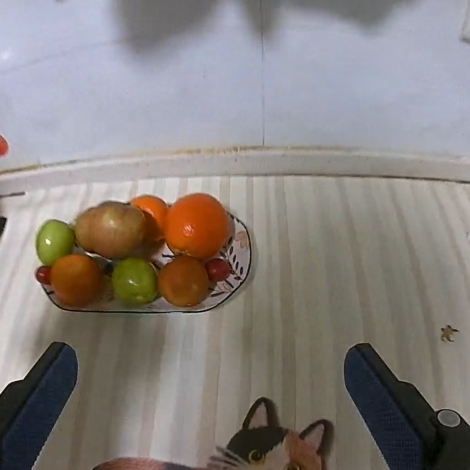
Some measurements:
Input: If the fingers spread to 4 centimetres, is the big orange at (x=198, y=222) too wide for them?
Output: Yep.
Input: Looking through the camera, how would the big orange at (x=198, y=222) have to move, left/right, up/down and forward/back, to end up at the oval patterned plate at (x=237, y=247)? In centimetres, please. Use signs: + is right and down and forward.
Output: 4.7, 2.7, 4.6
